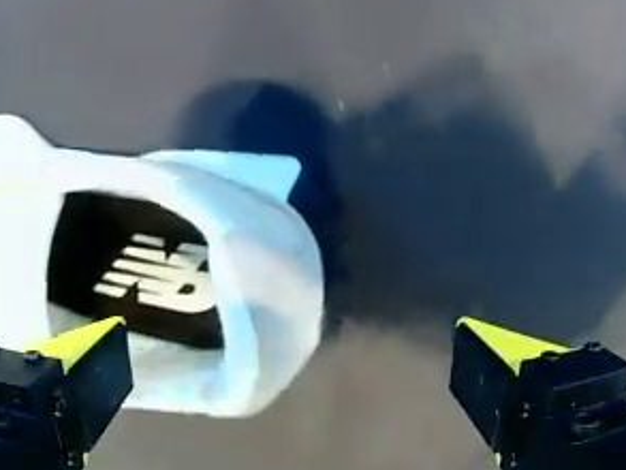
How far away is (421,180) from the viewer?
21.6 cm

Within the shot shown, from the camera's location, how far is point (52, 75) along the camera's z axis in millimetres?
198

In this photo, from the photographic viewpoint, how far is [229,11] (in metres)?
0.197

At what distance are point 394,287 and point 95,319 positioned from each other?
141 millimetres

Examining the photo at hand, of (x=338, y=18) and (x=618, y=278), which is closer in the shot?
(x=338, y=18)

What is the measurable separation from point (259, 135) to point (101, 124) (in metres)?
0.082

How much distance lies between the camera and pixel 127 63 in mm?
199

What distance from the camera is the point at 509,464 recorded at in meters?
0.082

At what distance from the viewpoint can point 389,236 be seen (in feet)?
0.721

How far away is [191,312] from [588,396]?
14.7 centimetres

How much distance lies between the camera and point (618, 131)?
21.7cm

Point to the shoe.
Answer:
[22,253]

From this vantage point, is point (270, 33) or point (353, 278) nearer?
point (270, 33)

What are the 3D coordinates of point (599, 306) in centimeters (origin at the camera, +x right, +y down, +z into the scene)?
(17.2, 5.1, 23.4)

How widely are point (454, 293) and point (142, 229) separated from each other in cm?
15.4

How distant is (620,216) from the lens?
225 millimetres

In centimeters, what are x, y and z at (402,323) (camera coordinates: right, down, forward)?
(4.6, 4.7, 22.8)
